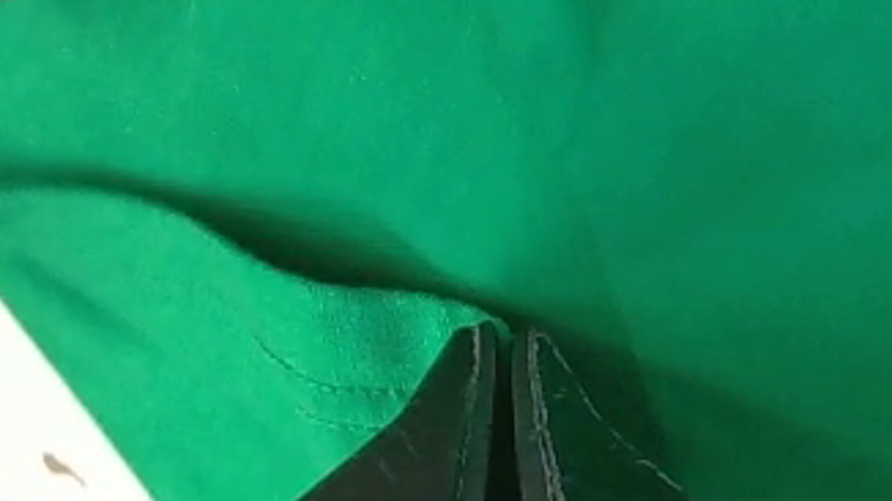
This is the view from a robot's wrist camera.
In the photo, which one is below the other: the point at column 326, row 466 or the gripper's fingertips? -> The point at column 326, row 466.
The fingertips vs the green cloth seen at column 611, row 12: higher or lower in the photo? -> Lower.
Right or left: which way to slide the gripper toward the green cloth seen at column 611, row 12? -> Right.
